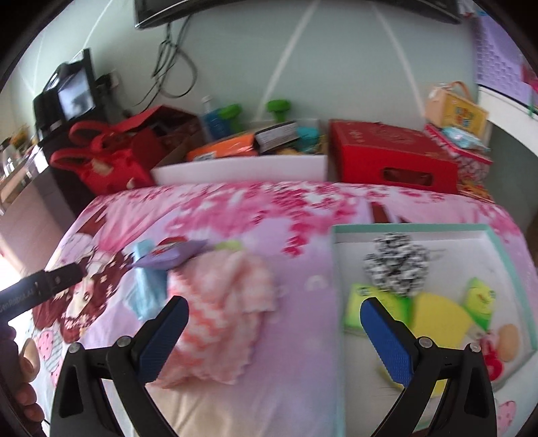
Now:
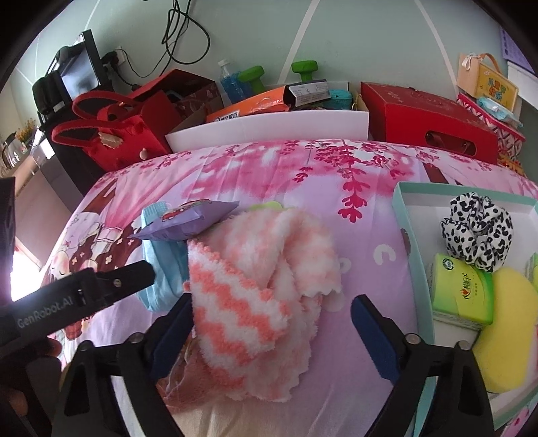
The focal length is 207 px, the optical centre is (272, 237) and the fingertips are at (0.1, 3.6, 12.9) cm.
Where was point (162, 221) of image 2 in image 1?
[152, 256]
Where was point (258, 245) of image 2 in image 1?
[215, 277]
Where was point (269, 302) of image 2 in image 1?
[215, 311]
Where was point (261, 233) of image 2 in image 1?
[218, 268]
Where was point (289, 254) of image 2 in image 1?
[238, 282]
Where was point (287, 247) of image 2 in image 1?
[237, 277]
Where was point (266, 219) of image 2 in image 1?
[223, 258]
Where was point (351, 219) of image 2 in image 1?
[293, 255]
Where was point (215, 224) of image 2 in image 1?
[189, 259]
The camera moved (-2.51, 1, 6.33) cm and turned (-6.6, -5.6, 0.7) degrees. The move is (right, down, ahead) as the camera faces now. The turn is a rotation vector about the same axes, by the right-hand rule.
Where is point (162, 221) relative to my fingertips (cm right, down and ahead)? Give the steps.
In image 1: (152, 256)
Lens distortion: too large to triangulate
Depth by eye: about 13.1 cm
Right of the camera: about -7.8 cm
Down from the camera: about -1.1 cm
From the fingertips = (right, down, depth) - fingertips = (-7.8, -1.1, 13.1) - (0.1, 3.6, 12.9) = (-7.9, -4.7, 0.2) cm
Between the fingers? no
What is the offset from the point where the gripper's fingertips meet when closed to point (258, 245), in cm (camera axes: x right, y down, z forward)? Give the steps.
In image 1: (215, 277)
Lens distortion: too large to triangulate
Depth by eye: about 12.5 cm
Right of the camera = (x - centre x) * depth / focal length = (258 - 272) * 12.5 / 207 = -0.8 cm
Down from the camera = (y - centre y) * depth / focal length = (245 - 237) * 12.5 / 207 = 0.5 cm
From the fingertips = (right, down, depth) - fingertips = (-0.8, 0.5, 12.5) - (0.1, 3.6, 12.9) = (-0.9, -3.1, -0.4) cm
Between the fingers? no
